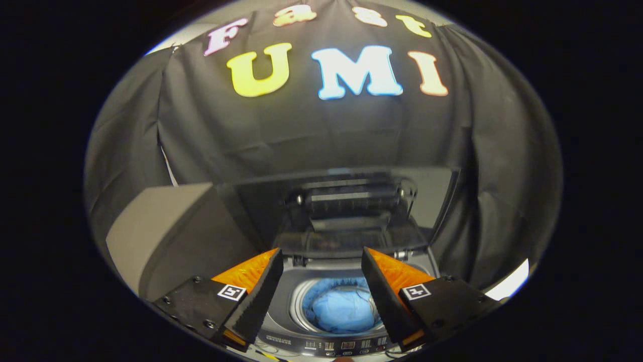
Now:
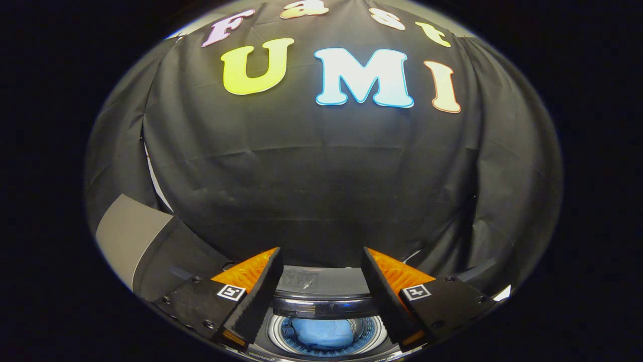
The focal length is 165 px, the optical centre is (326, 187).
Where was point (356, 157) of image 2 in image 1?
[359, 141]
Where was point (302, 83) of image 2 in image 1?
[304, 82]
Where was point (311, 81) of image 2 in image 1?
[311, 79]
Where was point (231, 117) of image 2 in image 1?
[244, 116]
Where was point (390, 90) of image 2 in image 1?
[381, 81]
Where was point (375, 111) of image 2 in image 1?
[371, 100]
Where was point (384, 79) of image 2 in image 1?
[374, 72]
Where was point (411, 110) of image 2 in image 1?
[402, 96]
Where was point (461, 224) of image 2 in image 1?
[468, 199]
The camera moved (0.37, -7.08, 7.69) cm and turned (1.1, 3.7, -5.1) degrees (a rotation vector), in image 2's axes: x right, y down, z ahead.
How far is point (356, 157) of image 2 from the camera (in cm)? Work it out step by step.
Same point in image 1: (359, 141)
Lens distortion: too large to triangulate
Depth ≈ 59.7 cm
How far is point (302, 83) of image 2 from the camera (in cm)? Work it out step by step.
Same point in image 1: (304, 82)
Lens distortion: too large to triangulate
Depth ≈ 48.3 cm
